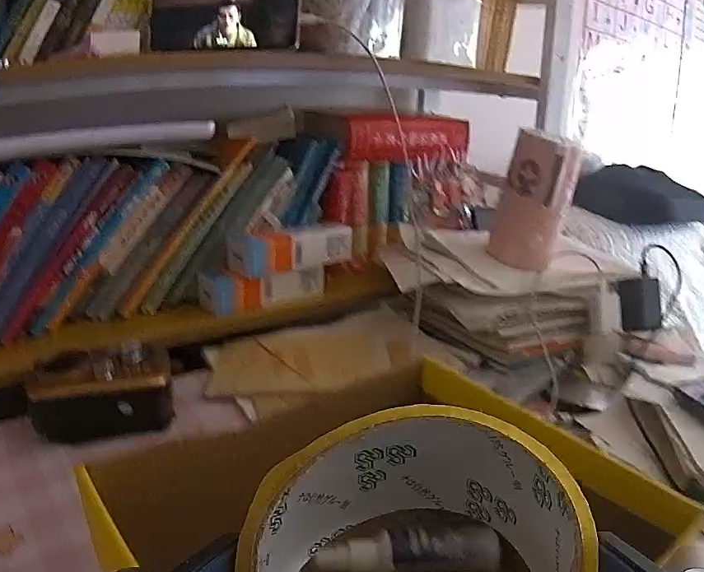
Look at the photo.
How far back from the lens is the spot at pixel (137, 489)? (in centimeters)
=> 29.9 cm.
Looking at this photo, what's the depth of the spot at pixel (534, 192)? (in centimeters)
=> 69.0 cm.
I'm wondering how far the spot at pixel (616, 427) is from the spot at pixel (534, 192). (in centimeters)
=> 29.9 cm.
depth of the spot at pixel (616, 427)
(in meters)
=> 0.508 m.
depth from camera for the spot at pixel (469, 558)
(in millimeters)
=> 347 mm.
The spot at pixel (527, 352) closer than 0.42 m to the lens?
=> No.
